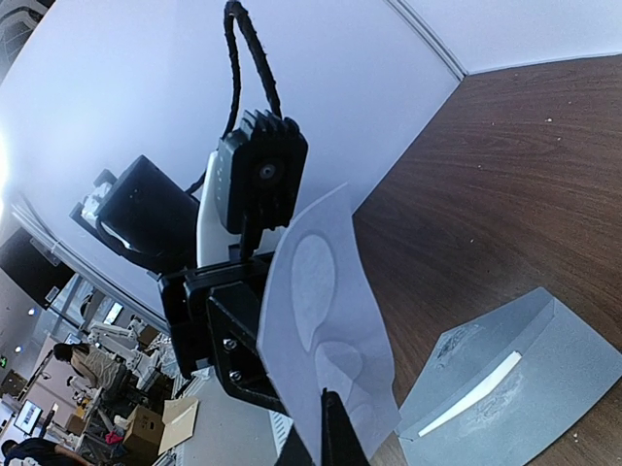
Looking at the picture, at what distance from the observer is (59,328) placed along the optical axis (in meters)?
3.114

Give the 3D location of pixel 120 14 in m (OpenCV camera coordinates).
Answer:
(-0.448, -0.499, 0.551)

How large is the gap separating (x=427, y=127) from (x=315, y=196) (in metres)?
0.316

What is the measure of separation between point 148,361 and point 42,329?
10.406 ft

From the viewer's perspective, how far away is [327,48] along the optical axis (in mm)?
694

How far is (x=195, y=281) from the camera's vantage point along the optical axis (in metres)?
0.155

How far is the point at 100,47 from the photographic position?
559 millimetres

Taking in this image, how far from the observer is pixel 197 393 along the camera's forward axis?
0.788 metres

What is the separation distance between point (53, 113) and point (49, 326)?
12.798ft

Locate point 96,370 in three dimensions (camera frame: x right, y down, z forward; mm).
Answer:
(-2285, 1458, 2703)

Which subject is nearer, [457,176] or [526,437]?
[526,437]

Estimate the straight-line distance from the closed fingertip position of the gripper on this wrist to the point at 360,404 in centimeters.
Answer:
2.4

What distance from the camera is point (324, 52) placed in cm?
69.5

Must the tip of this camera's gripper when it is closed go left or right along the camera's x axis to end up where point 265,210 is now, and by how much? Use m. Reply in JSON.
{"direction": "left", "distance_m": 0.025}

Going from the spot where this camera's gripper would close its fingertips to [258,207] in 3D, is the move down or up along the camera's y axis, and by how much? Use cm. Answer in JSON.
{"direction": "up", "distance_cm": 6.5}

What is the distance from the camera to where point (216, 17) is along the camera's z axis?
24.20 inches

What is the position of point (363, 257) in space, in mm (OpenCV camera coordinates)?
(89, 49, 599)

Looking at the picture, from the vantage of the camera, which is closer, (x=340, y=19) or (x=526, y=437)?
(x=526, y=437)

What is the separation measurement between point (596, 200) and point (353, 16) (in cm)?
67.9

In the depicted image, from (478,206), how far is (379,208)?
0.838 ft

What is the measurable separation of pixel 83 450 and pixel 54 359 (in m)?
1.264

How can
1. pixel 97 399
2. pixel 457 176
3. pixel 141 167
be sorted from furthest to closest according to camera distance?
pixel 97 399
pixel 457 176
pixel 141 167

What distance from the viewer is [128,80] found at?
60.1 cm

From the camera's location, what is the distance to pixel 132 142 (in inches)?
25.11

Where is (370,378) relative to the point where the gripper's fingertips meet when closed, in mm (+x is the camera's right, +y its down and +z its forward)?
(18, -1, 18)

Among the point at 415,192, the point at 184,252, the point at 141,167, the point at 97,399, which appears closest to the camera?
the point at 141,167

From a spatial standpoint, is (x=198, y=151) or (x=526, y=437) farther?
(x=198, y=151)
